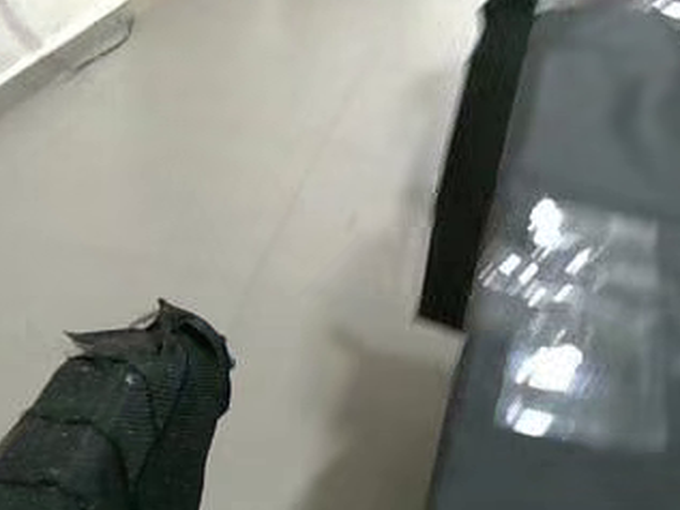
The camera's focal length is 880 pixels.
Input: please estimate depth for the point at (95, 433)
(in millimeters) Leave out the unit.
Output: 73
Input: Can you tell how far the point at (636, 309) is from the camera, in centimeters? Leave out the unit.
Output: 33
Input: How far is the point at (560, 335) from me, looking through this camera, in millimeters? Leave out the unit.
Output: 316
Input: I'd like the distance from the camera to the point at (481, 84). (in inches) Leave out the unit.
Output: 36
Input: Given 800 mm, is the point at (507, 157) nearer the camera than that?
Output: Yes
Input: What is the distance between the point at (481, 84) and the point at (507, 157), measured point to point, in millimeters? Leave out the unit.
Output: 493
